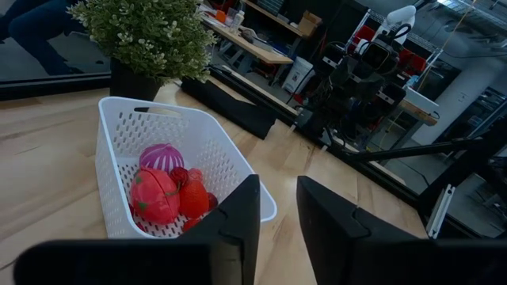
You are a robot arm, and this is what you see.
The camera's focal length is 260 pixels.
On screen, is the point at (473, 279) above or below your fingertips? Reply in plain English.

In the picture, the point at (473, 279) is below the fingertips.

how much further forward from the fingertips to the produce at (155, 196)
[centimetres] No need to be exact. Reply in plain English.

In the pointing direction, the distance still to close between the jaws and the produce at (155, 196) is 13 cm.

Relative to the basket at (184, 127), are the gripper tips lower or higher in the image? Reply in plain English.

In the image, the gripper tips appear lower than the basket at (184, 127).

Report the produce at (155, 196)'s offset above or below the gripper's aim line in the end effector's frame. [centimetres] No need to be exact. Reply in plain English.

The up/down move of the end effector in its own frame that lines it up with the produce at (155, 196) is 8 cm down.

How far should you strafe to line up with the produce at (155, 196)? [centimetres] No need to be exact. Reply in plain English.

Laterally, the produce at (155, 196) lies away from the gripper tips by 11 cm left.

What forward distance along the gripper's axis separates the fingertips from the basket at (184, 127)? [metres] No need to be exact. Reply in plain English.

Only counting the approach direction, the basket at (184, 127) is forward of the fingertip plane by 0.25 m.

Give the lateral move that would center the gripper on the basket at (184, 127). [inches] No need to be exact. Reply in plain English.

The side offset from the fingertips to the basket at (184, 127) works out to 4 in left.

